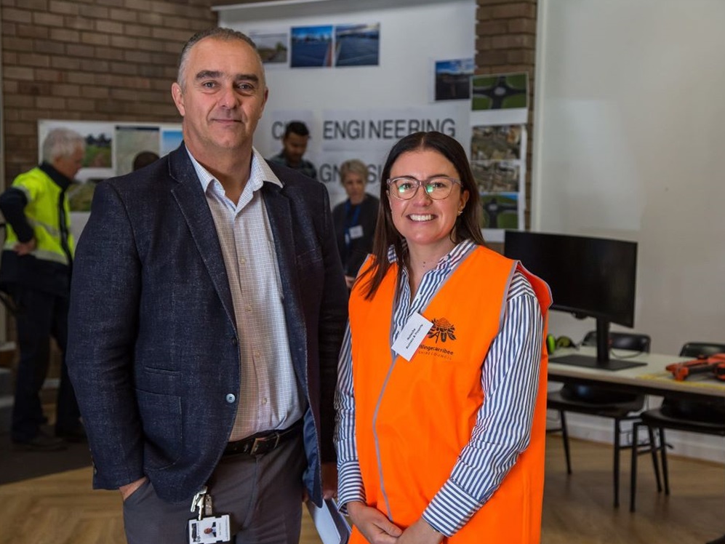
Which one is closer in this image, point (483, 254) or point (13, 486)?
point (483, 254)

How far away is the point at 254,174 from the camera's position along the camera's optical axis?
2.04 meters

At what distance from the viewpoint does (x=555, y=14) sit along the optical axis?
6.18m

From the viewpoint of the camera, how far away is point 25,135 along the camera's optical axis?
22.0 ft

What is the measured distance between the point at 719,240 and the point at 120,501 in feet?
11.8

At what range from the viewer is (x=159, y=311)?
6.20ft

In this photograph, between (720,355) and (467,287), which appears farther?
(720,355)

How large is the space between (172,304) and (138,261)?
11 centimetres

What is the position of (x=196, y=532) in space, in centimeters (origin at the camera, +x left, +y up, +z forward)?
(33, -52, 194)

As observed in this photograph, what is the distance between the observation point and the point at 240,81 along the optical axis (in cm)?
191

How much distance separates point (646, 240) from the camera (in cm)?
590

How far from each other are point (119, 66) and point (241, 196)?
5.58 metres

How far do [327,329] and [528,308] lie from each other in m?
0.53

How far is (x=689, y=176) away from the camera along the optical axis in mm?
5735

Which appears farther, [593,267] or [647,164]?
[647,164]

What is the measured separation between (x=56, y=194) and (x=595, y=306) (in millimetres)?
3098

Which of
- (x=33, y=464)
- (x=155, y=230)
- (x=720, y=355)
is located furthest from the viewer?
(x=33, y=464)

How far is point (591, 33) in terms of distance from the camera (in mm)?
6031

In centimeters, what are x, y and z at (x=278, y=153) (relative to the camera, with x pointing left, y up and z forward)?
(64, 92, 752)

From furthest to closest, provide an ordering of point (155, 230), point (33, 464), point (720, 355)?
point (33, 464) → point (720, 355) → point (155, 230)

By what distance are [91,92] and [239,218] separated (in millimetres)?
5470

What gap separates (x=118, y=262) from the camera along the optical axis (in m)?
1.85

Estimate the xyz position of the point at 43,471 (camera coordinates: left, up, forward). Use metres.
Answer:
(1.72, -1.08, 5.25)
